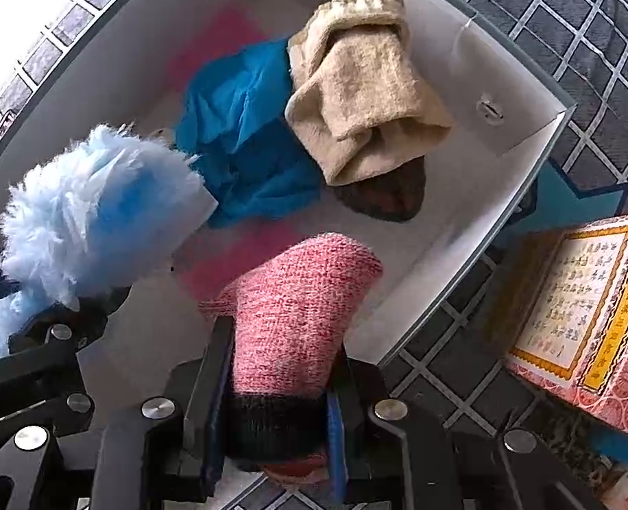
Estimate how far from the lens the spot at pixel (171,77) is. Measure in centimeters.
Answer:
Around 24.2 cm.
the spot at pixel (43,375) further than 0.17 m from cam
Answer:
No.
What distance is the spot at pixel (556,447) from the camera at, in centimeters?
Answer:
Around 22.0 cm.
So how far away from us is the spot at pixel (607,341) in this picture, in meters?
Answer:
Around 0.117 m.
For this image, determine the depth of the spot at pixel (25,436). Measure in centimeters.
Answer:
Around 6.1 cm.
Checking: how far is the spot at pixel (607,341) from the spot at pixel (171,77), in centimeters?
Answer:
Around 27.0 cm.
